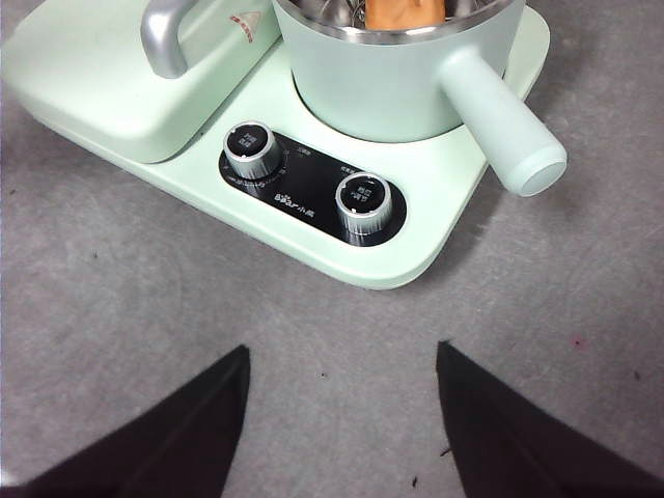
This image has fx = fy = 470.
Is pixel [172, 223] more than 30 cm from where the picture was taken?
yes
How far into the scene is pixel [579, 223], counting from the camera (centimeters)?
33.5 cm
From the camera, how far is pixel [615, 34] (centimeters)?
41.1 cm
What is the depth value of pixel [239, 405] (centimeters)?
11.1 cm
Need depth of pixel [450, 86] from the camera. Report lengths in centimeters.
25.8 cm
Estimate the distance between the camera and pixel [414, 398]. Report lengths in centimeters.
29.4 cm
How far apart, point to point, are pixel [302, 35] and pixel [615, 34] (centimeters)?
30.6 cm
